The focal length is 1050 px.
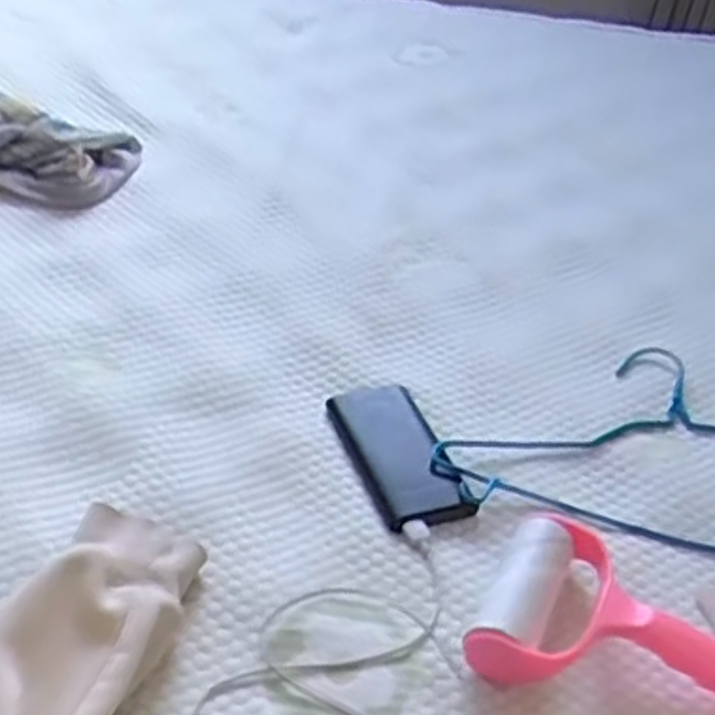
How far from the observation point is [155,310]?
0.915 metres

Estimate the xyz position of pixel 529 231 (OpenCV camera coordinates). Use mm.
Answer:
(178, -130, 1092)

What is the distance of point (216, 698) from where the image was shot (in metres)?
0.605

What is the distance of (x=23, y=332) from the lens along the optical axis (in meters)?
0.868

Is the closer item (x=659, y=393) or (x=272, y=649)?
(x=272, y=649)

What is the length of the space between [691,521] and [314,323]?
1.175ft

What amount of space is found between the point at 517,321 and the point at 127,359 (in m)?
0.351

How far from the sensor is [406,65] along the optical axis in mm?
1416

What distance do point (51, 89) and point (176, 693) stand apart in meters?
0.894

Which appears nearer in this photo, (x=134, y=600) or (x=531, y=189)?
(x=134, y=600)

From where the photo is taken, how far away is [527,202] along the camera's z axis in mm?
1145

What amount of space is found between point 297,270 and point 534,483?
0.348 metres

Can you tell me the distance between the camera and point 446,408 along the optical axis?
0.839 metres

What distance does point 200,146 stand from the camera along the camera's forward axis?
3.781 ft

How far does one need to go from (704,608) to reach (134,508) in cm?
38.7

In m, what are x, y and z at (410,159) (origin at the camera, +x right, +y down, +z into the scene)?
(0.060, -0.224, 1.198)

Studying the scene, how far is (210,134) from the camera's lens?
3.845 feet

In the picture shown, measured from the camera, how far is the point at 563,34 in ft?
4.718

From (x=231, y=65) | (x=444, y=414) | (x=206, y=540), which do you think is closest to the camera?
(x=206, y=540)

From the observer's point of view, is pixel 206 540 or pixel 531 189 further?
pixel 531 189

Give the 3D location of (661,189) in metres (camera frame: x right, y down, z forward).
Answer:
(0.343, -0.189, 1.195)

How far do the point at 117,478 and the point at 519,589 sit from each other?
29.7 cm

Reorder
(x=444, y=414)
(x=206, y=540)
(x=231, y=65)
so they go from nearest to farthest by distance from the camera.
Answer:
(x=206, y=540)
(x=444, y=414)
(x=231, y=65)
